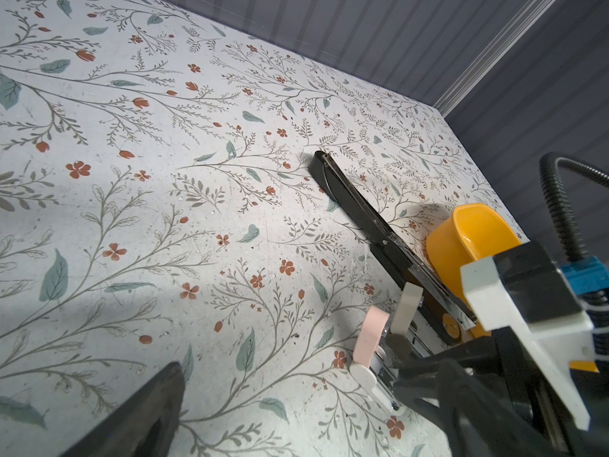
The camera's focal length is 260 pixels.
From the long black stapler at (359,213) to the spot at (69,344) it is 29 centimetres.
The spot at (284,325) has a depth from the camera of 23 centimetres.
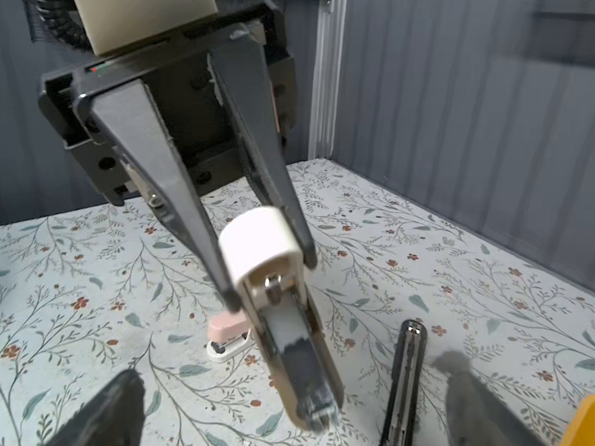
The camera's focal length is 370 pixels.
From the spot at (391,260) to the cream stapler at (288,342) it is 47 centimetres.
The cream stapler at (288,342) has a depth from the camera of 11 centimetres.
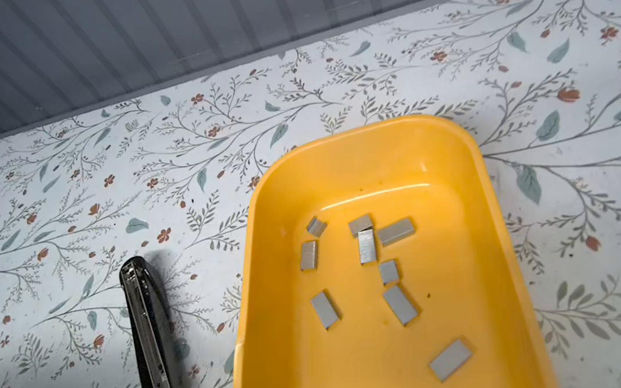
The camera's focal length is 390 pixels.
From the staples at (400,304) to the spot at (514,58) it is 25 centimetres.
The yellow tray at (258,255) has a depth from the camera of 28 centimetres.
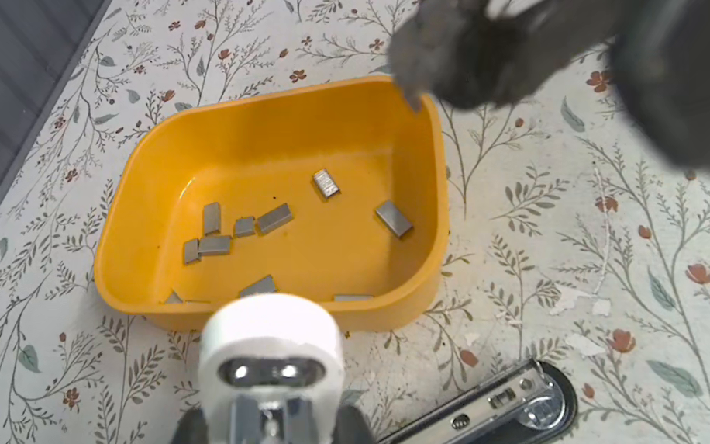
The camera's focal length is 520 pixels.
From the small pink stapler at (267,342) to the spot at (378,436) it is 25 centimetres.
The spot at (708,191) has a depth from the camera of 35 centimetres.
